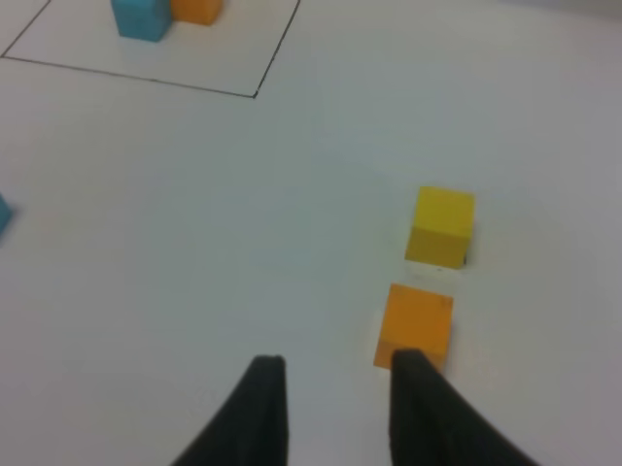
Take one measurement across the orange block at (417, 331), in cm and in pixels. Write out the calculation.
Physical size ≈ 4.0 cm
Edge pixels: (383, 324), (449, 338)
Size in pixels = √((449 − 383)² + (338 − 324)²) = 67 px
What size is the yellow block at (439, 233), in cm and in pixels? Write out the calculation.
Physical size ≈ 5.5 cm
Edge pixels: (434, 264), (448, 190)
Size in pixels = √((448 − 434)² + (264 − 190)²) = 75 px
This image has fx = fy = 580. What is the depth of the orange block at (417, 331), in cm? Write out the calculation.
Distance = focal length × physical size ÷ size in pixels = 580 × 4.0 ÷ 67 = 34.6 cm
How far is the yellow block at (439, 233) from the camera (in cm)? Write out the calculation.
Distance = focal length × physical size ÷ size in pixels = 580 × 5.5 ÷ 75 = 42.5 cm
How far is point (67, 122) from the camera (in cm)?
53.2
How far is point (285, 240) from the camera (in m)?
0.446
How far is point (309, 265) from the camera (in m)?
0.431
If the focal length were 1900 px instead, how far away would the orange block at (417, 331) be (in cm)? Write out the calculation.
Distance = focal length × physical size ÷ size in pixels = 1900 × 4.0 ÷ 67 = 113.4 cm
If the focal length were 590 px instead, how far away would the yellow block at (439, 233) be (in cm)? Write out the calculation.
Distance = focal length × physical size ÷ size in pixels = 590 × 5.5 ÷ 75 = 43.3 cm
